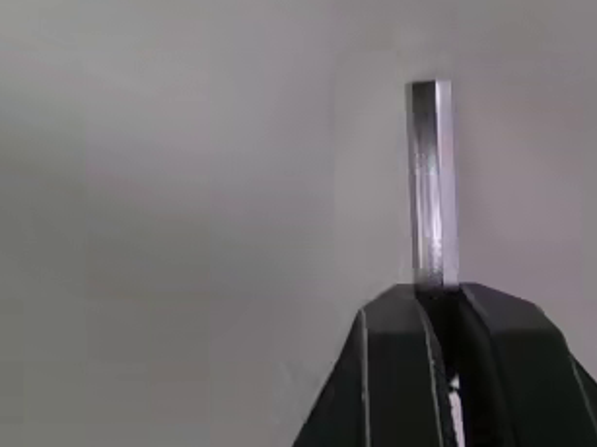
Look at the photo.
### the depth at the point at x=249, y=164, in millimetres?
~100 millimetres

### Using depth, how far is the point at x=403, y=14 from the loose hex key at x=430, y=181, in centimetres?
~2.2 centimetres

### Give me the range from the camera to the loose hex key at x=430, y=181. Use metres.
~0.105 metres

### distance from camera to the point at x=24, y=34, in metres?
~0.092 metres

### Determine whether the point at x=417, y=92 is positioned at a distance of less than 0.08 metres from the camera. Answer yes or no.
no

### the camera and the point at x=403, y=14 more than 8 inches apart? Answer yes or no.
no

